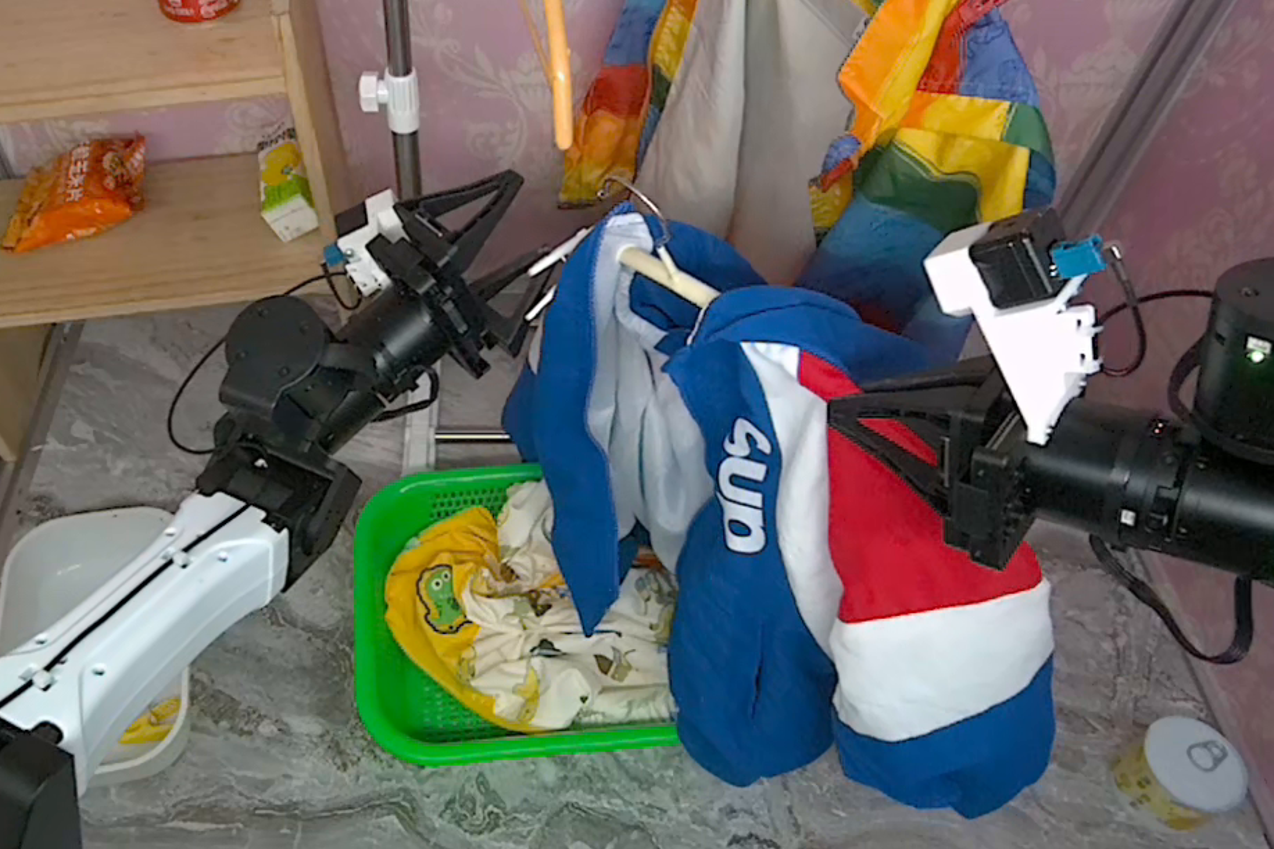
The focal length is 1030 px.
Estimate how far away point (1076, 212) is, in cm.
114.8
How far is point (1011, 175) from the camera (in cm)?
68.0
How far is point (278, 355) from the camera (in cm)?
56.0
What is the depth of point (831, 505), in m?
0.555
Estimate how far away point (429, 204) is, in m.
0.638
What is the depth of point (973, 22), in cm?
67.3
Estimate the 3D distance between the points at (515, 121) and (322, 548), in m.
0.607
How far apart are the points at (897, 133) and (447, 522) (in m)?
0.504
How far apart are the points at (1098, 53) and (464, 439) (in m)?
0.740
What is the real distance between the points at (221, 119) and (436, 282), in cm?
58.1
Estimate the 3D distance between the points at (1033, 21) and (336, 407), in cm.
81.4
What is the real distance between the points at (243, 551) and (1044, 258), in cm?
41.3
